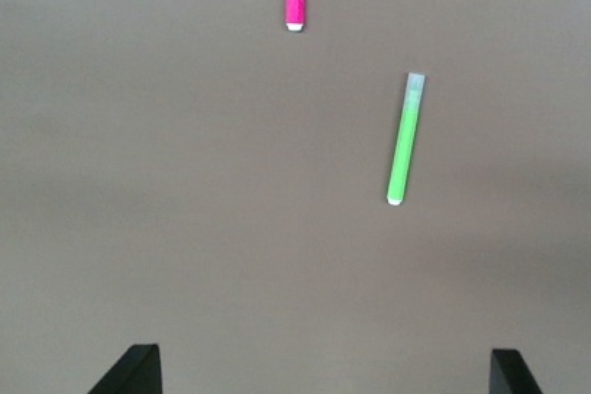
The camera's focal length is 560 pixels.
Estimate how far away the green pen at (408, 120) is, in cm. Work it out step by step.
Physical span ≈ 13.5 cm
Opposite edges: (393, 205), (417, 74)
Apparent span = √((417 - 393)² + (205 - 74)²) = 133 px
Depth = focal length · physical span / apparent span = 560 · 13.5 / 133 = 56.8 cm
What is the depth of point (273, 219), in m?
0.582
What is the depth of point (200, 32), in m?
0.535
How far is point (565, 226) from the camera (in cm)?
58.2
